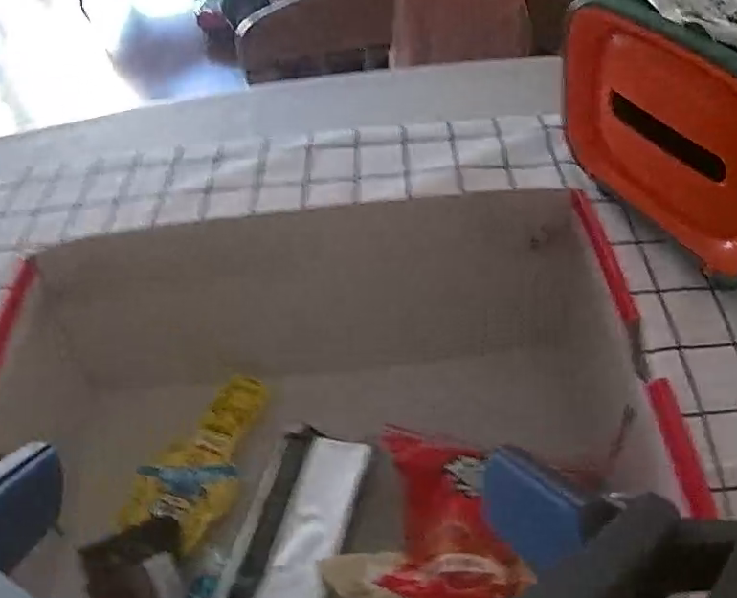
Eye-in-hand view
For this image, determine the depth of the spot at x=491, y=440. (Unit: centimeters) approx. 35.4 centimeters
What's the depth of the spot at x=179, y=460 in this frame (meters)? approx. 0.347 meters
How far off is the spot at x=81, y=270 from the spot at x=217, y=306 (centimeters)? approx. 7.3 centimeters
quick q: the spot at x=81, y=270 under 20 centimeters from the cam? no
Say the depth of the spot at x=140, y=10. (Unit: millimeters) approx. 3196 millimeters
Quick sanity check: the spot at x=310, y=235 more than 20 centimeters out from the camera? yes
